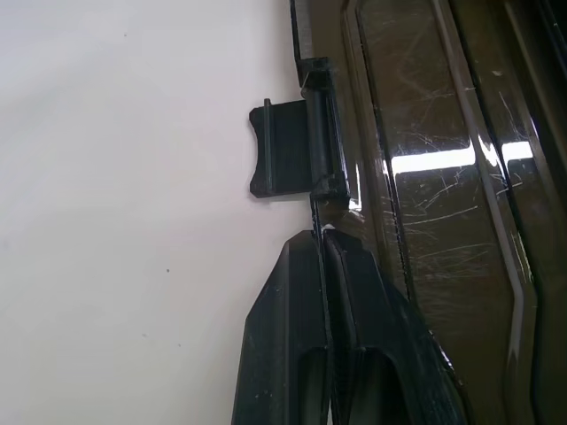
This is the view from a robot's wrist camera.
- Point to a black latch, then give the depth in m.
- <288, 149>, 0.114 meters
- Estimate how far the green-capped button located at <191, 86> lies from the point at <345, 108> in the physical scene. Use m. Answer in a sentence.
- I don't see a green-capped button.
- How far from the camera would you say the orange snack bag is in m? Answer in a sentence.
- I can't find the orange snack bag in this picture.
